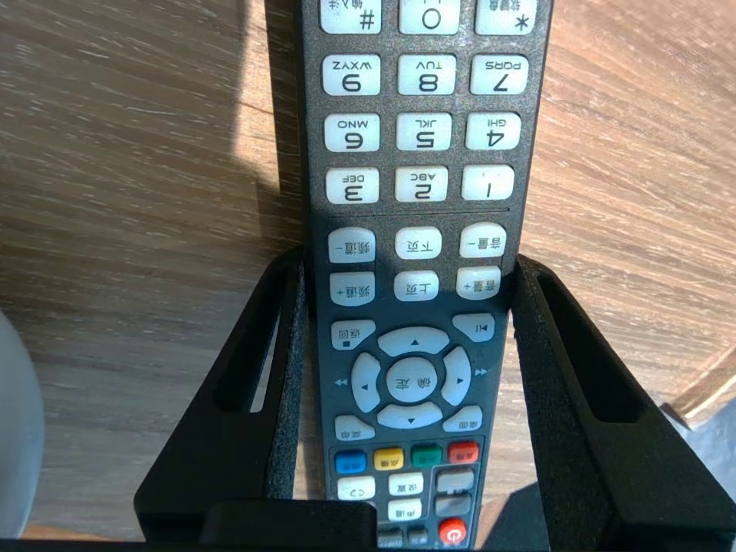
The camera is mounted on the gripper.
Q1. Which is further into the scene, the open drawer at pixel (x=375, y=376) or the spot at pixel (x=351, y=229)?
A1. no open drawer in view

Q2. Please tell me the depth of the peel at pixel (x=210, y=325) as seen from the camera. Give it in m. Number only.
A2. can't see any peel

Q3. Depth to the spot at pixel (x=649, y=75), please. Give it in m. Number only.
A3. 0.144

